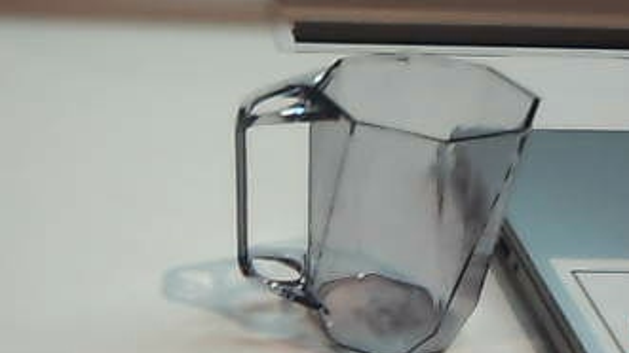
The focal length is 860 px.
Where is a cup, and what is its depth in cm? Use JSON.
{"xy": [415, 135], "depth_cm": 28.3}
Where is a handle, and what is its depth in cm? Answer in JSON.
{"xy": [308, 107], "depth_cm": 30.7}
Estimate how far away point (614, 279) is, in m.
0.362
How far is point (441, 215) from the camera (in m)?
0.301
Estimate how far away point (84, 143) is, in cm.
49.6
